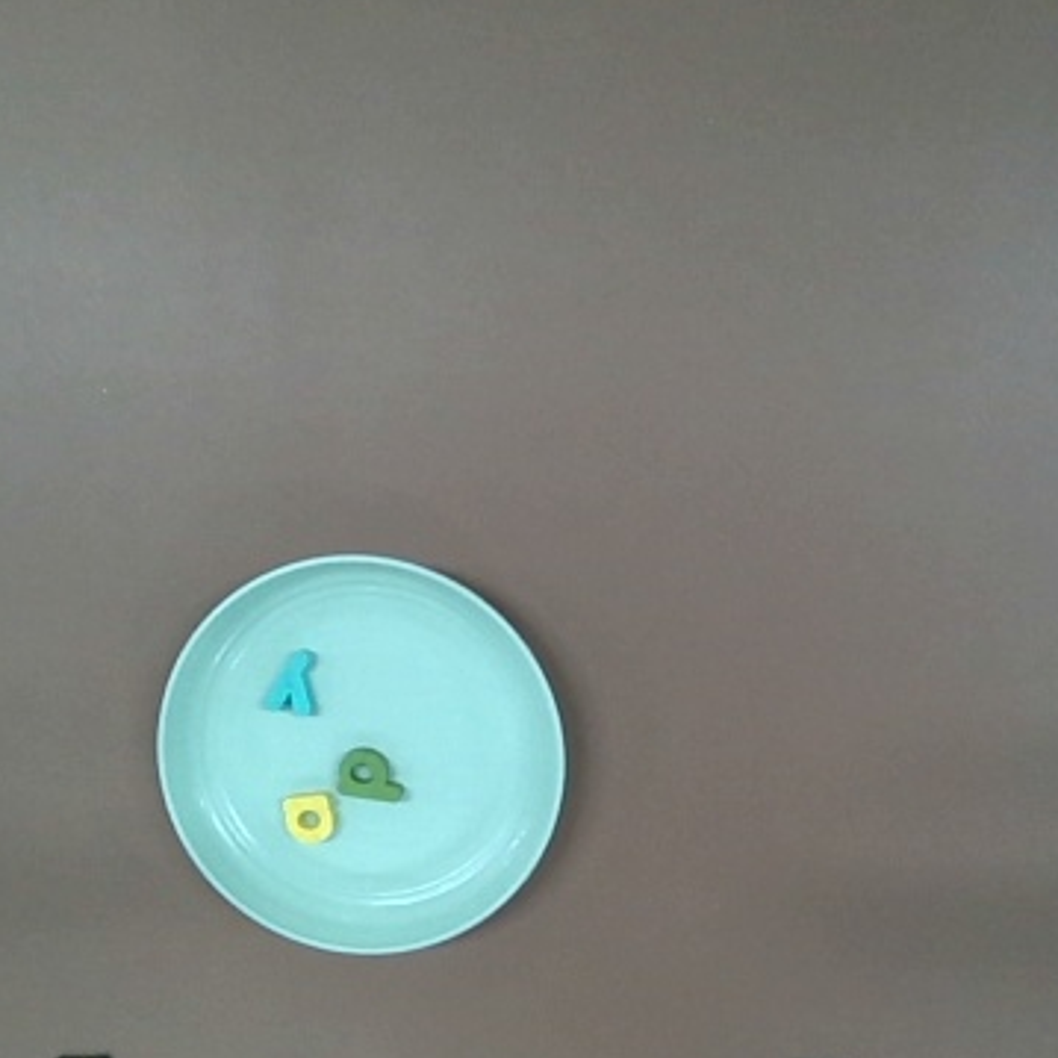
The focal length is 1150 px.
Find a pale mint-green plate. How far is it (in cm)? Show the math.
Location: (470, 850)
Edge pixels: (160, 755), (564, 755)
Apparent span = 564 - 160 = 404 px
Real span ~ 19.9 cm
Distance = focal length * real span / apparent span = 1150 * 19.9 / 404 = 56.6 cm
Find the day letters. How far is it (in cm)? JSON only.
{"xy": [375, 779], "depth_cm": 56.8}
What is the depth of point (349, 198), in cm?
52.7
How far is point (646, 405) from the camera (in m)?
0.535
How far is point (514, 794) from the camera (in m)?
0.565
